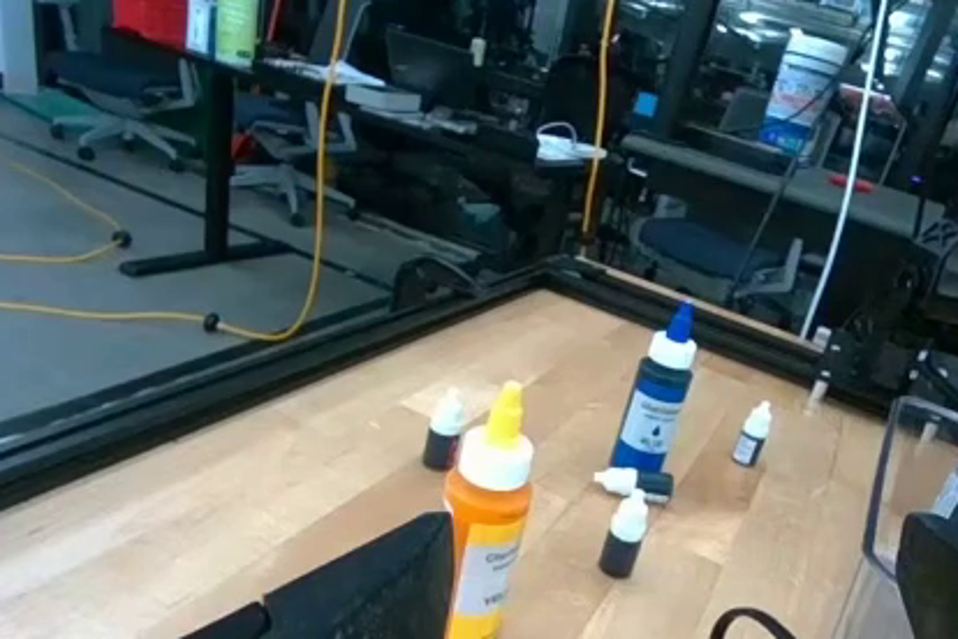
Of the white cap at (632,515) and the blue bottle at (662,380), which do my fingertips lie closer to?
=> white cap
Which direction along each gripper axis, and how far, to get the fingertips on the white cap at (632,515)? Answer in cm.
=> 1.1 right, 12.9 down, 25.9 forward
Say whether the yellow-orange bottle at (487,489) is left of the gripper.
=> Yes.
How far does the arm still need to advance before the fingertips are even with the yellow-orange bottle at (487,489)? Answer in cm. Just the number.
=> 16.9
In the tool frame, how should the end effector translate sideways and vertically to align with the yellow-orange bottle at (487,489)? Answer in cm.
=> 5.1 left, 7.1 down
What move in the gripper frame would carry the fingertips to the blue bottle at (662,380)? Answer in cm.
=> 3.2 right, 7.8 down, 33.4 forward
